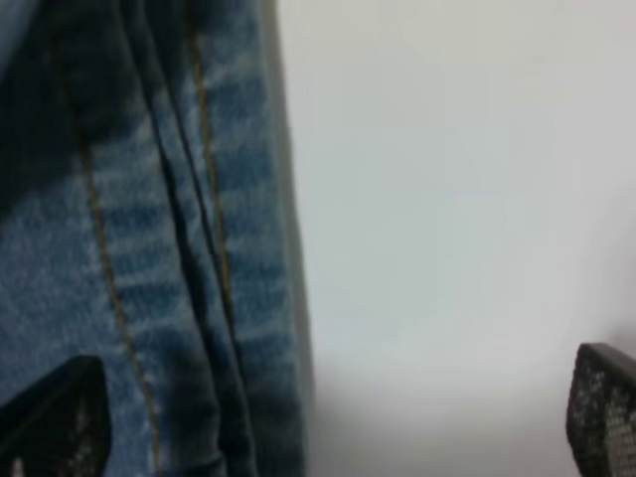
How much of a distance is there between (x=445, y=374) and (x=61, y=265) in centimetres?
9.5

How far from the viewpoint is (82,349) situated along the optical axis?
5.39 inches

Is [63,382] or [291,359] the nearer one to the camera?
[63,382]

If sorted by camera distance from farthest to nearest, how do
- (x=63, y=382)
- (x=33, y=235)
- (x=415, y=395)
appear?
(x=415, y=395) → (x=33, y=235) → (x=63, y=382)

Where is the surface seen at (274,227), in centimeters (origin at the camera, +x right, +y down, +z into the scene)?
(-1.1, -0.3, 14.0)

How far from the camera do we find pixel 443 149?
0.478 feet

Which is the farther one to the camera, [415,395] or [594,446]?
[415,395]

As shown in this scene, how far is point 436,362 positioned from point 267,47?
0.285ft

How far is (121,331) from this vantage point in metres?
0.137

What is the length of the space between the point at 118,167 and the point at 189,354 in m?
0.045

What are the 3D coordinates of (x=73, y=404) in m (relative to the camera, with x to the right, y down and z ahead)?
(-0.039, 0.026, 0.096)

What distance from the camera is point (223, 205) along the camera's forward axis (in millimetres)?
138

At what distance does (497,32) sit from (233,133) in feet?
0.216

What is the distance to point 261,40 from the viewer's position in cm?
13.4

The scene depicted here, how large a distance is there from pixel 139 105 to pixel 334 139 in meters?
0.044

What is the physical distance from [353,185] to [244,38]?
0.136 ft

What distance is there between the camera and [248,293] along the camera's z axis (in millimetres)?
141

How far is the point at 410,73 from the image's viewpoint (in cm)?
14.2

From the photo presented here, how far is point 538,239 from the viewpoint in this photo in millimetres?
151

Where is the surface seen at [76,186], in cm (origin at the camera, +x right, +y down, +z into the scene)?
(-5.3, -1.2, 13.1)

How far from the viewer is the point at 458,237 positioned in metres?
0.149

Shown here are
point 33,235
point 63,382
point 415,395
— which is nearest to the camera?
point 63,382

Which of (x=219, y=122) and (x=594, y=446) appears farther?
(x=219, y=122)
